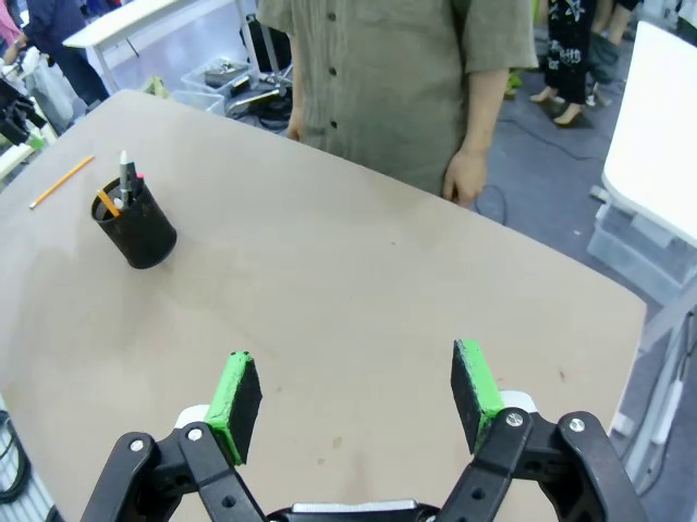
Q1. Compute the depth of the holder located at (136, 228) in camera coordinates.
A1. 428mm

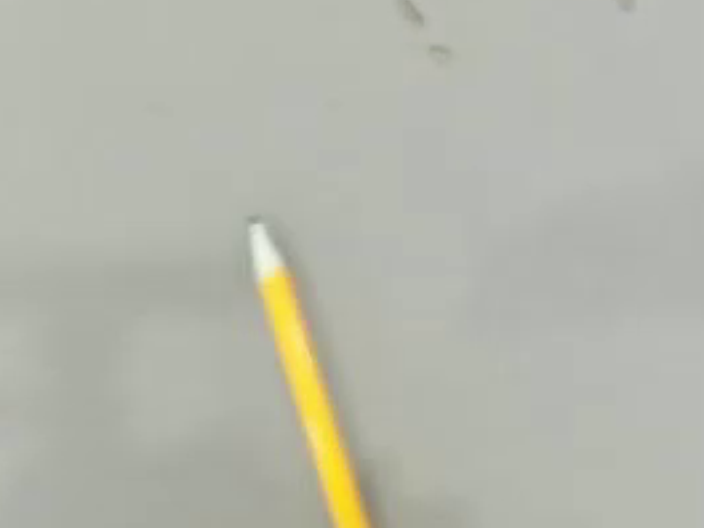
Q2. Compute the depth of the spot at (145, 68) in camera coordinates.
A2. 250mm

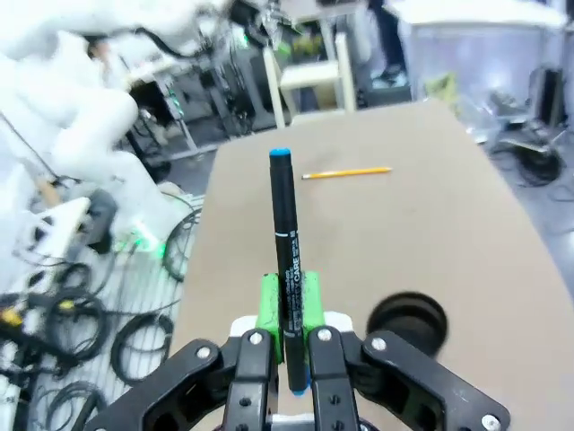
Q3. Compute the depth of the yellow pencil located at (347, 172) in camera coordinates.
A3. 614mm

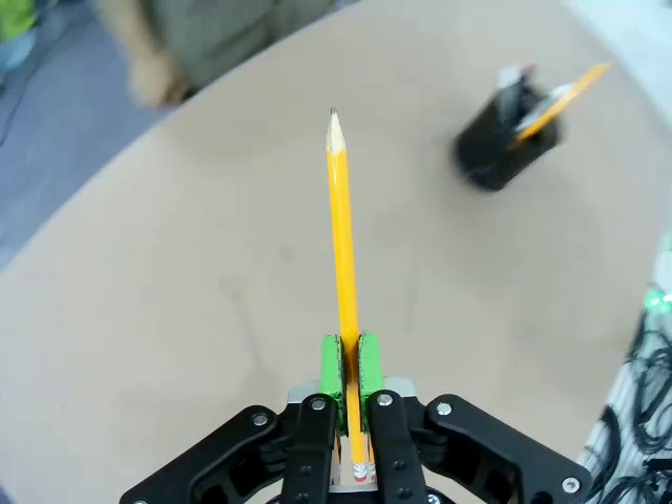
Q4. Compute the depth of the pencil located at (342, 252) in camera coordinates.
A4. 134mm

